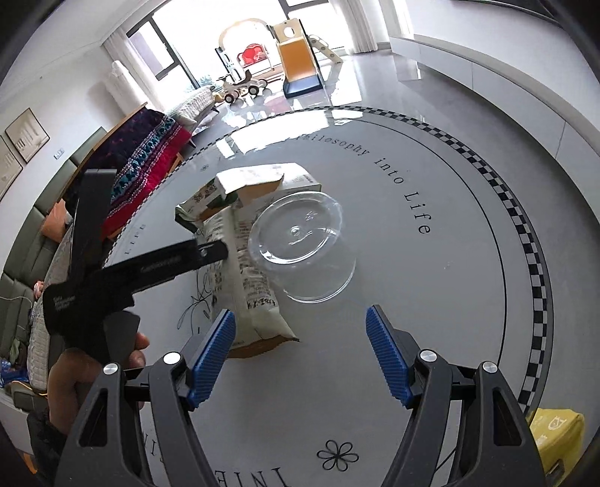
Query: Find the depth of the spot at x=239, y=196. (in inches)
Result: roughly 9.3 in
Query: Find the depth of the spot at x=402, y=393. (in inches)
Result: roughly 2.5 in
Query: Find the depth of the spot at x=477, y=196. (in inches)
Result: roughly 7.8 in
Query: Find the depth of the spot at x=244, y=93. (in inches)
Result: roughly 91.7 in
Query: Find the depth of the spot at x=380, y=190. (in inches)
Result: roughly 9.8 in
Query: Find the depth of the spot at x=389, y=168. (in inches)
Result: roughly 10.3 in
